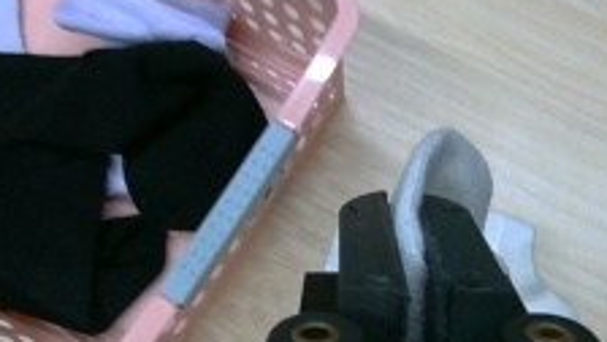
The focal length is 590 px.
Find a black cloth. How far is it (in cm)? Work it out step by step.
Position in the image: (20, 128)
Edge pixels: (2, 304), (119, 51)
Size in the image = √((119 - 2)² + (304 - 51)²) = 279 px
Actual size ≈ 13.7 cm
Depth = focal length × actual size / size in the image = 590 × 13.7 / 279 = 29.0 cm
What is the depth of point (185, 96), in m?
0.31
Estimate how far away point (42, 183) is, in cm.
29.1
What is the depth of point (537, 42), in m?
0.33
